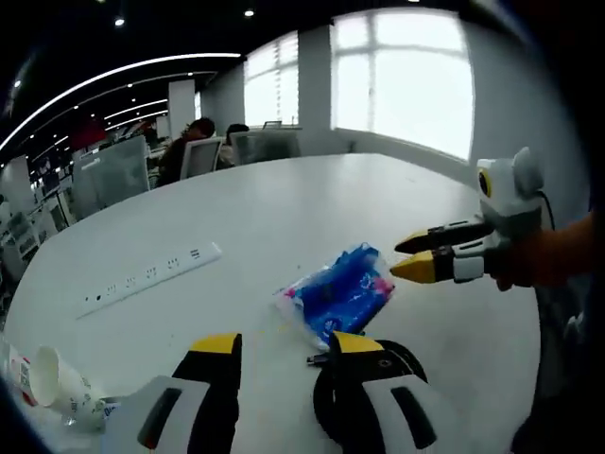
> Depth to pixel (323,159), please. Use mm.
939 millimetres.
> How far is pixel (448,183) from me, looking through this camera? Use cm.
78.7 centimetres.
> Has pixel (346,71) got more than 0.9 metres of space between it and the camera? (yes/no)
Yes.
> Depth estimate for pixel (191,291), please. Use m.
0.245 metres.
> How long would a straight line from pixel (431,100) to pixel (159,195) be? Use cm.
225.5 centimetres.
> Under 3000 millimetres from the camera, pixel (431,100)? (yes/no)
Yes.
